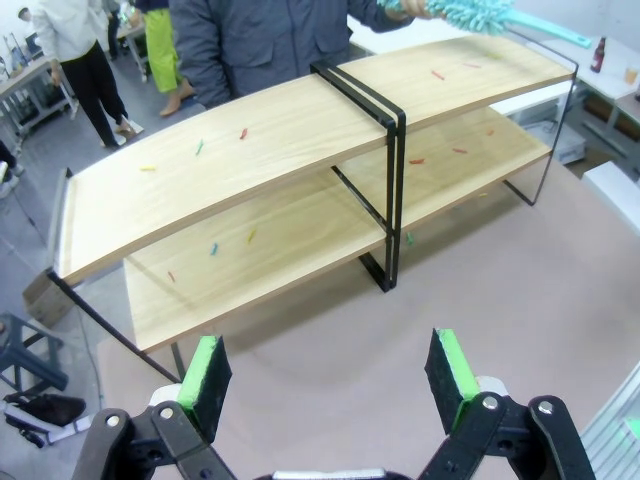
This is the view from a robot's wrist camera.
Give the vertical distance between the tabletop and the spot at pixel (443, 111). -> It's 33.5 centimetres up.
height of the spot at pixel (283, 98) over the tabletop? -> It's 33.3 centimetres up.
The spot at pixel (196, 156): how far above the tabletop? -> Its height is 33.2 centimetres.
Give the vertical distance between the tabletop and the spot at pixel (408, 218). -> It's 15.7 centimetres up.
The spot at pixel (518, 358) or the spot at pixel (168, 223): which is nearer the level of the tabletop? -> It's the spot at pixel (518, 358).
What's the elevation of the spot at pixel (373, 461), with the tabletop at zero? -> Its height is 0.0 centimetres.
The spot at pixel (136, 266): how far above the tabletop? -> It's 15.5 centimetres up.
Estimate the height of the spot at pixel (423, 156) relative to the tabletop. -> It's 15.5 centimetres up.
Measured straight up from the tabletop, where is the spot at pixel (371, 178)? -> It's 15.3 centimetres up.
